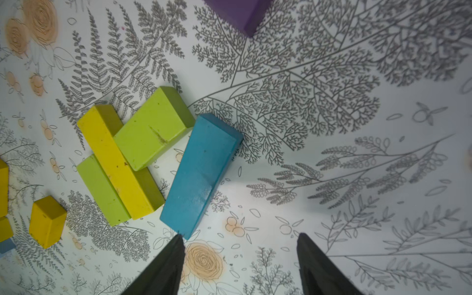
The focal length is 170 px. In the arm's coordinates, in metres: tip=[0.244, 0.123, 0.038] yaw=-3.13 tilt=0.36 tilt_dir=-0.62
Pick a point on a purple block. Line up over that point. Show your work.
Purple block: pixel (243, 12)
Going straight down, the gripper lands at: (251, 211)
Error right in the image ≈ -0.004 m
Error up in the image ≈ 0.113 m
Image right, in the arm's axes = (cos(yaw), sin(yaw)) = (cos(-3.13), sin(-3.13)) = (-1.000, -0.012)
Image up, in the arm's axes = (-sin(yaw), cos(yaw)) = (0.012, -1.000)
Move = error right × image right + error up × image up = -0.004 × (-1.000, -0.012) + 0.113 × (0.012, -1.000) = (0.005, -0.113) m
Target = tip + move = (0.244, 0.123) + (0.005, -0.113) = (0.249, 0.010) m
Length of the move = √(0.005² + (-0.113)²) = 0.113 m
Lined up already (within 0.02 m)? 0.113 ≥ 0.02, so no
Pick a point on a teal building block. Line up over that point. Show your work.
Teal building block: pixel (215, 139)
Going straight down, the gripper lands at: (251, 211)
Error right in the image ≈ -0.021 m
Error up in the image ≈ 0.052 m
Image right, in the arm's axes = (cos(yaw), sin(yaw)) = (cos(-3.13), sin(-3.13)) = (-1.000, -0.012)
Image up, in the arm's axes = (-sin(yaw), cos(yaw)) = (0.012, -1.000)
Move = error right × image right + error up × image up = -0.021 × (-1.000, -0.012) + 0.052 × (0.012, -1.000) = (0.022, -0.052) m
Target = tip + move = (0.244, 0.123) + (0.022, -0.052) = (0.266, 0.071) m
Length of the move = √(0.022² + (-0.052)²) = 0.056 m
Lined up already (within 0.02 m)? 0.056 ≥ 0.02, so no
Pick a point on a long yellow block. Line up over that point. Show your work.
Long yellow block: pixel (100, 124)
Going straight down, the gripper lands at: (251, 211)
Error right in the image ≈ -0.117 m
Error up in the image ≈ 0.057 m
Image right, in the arm's axes = (cos(yaw), sin(yaw)) = (cos(-3.13), sin(-3.13)) = (-1.000, -0.012)
Image up, in the arm's axes = (-sin(yaw), cos(yaw)) = (0.012, -1.000)
Move = error right × image right + error up × image up = -0.117 × (-1.000, -0.012) + 0.057 × (0.012, -1.000) = (0.118, -0.056) m
Target = tip + move = (0.244, 0.123) + (0.118, -0.056) = (0.362, 0.067) m
Length of the move = √(0.118² + (-0.056)²) = 0.131 m
Lined up already (within 0.02 m)? 0.131 ≥ 0.02, so no
